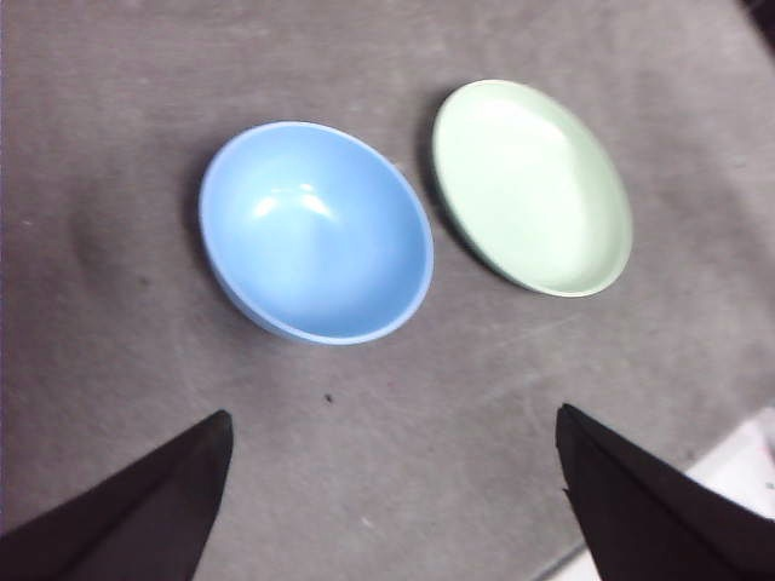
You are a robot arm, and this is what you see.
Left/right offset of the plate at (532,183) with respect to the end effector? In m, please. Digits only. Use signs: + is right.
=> 0.120
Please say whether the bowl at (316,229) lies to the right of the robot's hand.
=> no
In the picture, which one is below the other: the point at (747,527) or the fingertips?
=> the point at (747,527)
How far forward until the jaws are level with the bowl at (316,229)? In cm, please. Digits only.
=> 24.9
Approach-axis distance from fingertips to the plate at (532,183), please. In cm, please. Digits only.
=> 38.8
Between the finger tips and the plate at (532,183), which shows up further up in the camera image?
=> the plate at (532,183)
